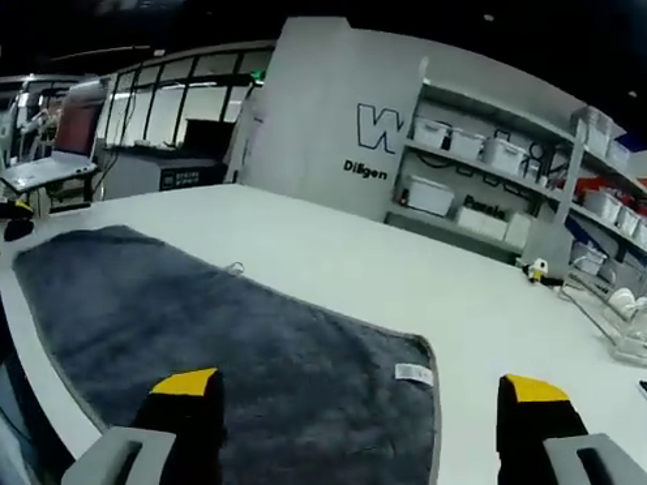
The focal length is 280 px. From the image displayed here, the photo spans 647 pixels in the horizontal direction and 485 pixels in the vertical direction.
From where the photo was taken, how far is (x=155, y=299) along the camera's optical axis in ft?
1.080

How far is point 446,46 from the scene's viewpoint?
2.184m

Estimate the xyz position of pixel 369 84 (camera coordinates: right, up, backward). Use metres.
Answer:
(0.443, 1.679, -2.549)

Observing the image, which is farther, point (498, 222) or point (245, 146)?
point (245, 146)

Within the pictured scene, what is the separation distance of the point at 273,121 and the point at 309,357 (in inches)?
115.68

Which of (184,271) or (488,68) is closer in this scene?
(184,271)

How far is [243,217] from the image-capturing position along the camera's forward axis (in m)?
0.808

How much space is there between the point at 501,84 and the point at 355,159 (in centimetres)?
182.1

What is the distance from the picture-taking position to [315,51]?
8.223 feet

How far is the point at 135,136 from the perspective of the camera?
4437 mm

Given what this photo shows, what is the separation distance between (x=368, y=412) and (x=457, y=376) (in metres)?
0.155

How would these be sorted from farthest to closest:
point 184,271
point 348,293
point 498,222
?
point 498,222
point 348,293
point 184,271

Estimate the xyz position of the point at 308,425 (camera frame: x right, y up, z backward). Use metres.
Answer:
(-0.018, -0.161, -0.206)

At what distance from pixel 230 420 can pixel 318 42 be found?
3274mm

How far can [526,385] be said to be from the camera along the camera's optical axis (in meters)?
0.072

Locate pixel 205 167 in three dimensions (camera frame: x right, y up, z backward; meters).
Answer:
(-1.216, 0.762, -2.575)

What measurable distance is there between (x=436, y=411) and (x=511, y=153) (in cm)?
223.7

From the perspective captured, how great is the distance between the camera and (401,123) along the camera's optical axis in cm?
255.3

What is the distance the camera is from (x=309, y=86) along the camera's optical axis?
2624 mm

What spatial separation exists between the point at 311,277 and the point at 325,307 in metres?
0.106

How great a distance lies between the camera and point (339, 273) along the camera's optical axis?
570mm

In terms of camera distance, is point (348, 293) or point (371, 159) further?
point (371, 159)

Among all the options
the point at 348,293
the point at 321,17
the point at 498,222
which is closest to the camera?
the point at 348,293
